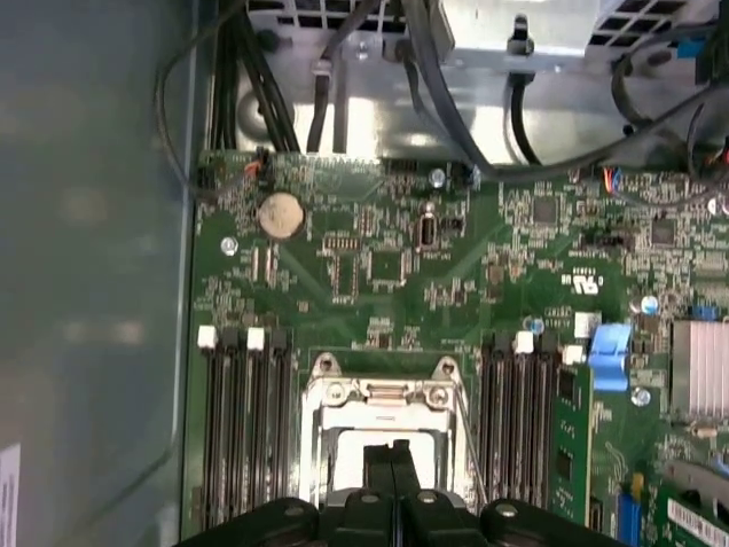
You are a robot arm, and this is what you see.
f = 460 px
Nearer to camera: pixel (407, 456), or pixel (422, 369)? Pixel (407, 456)
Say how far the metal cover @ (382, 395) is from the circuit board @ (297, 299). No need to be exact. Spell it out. Two inches
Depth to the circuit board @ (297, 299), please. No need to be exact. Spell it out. Eight inches
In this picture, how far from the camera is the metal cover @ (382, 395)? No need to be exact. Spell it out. Eight inches
